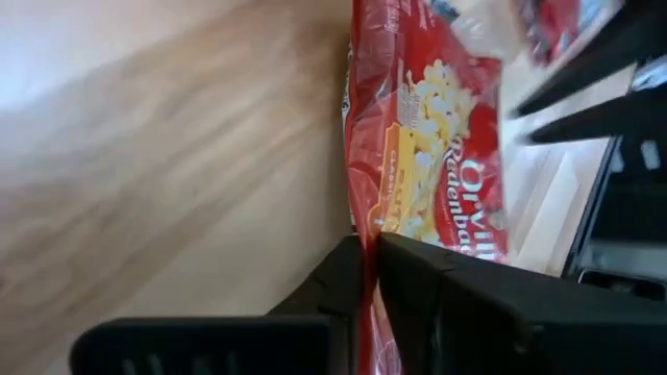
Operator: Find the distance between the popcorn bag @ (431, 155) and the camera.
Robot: 13.5 centimetres or so.
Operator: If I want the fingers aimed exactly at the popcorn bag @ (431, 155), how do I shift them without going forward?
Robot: You'd go 2.8 centimetres right and 2.2 centimetres up.
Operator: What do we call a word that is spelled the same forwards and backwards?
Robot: It is called a palindrome.
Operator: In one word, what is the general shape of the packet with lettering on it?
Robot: Rectangular
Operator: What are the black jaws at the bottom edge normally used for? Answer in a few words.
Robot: Gripping and holding objects
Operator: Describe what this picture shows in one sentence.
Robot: A black gripper is at a red Orville Redenbacher popcorn packet above a light wooden surface, with other blurry dark and red items on the right.
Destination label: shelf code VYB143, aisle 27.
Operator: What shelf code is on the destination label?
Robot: The shelf code is VYB143.
